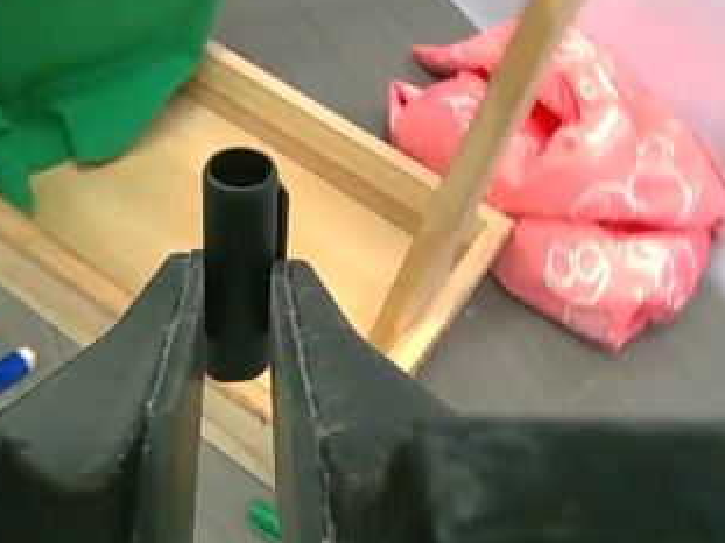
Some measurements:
The black pen cap is approximately 1 cm in width.
The image puts the black pen cap at a depth of 13 cm.
